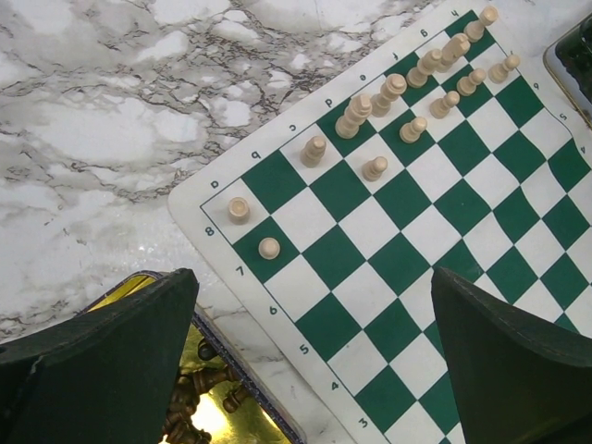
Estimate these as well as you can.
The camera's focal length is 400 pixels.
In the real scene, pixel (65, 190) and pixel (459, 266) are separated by 30.2 centimetres, point to point.
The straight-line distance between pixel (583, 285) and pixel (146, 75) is 40.1 centimetres.
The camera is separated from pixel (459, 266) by 31.8 centimetres.
